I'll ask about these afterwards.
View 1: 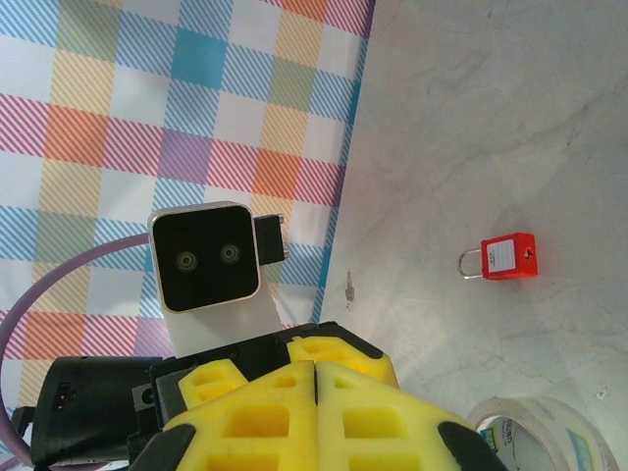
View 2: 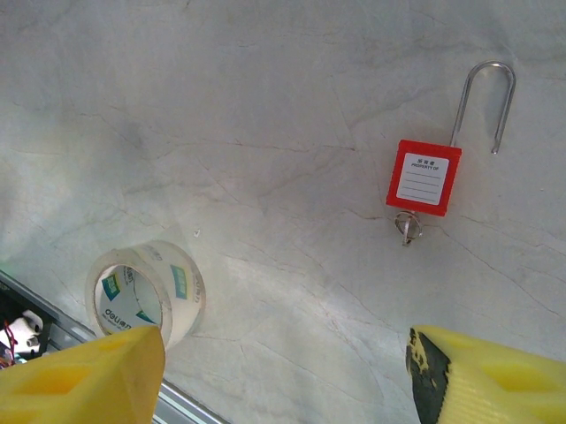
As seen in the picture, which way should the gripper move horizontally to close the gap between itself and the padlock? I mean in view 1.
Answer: right
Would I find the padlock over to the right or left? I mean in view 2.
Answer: right
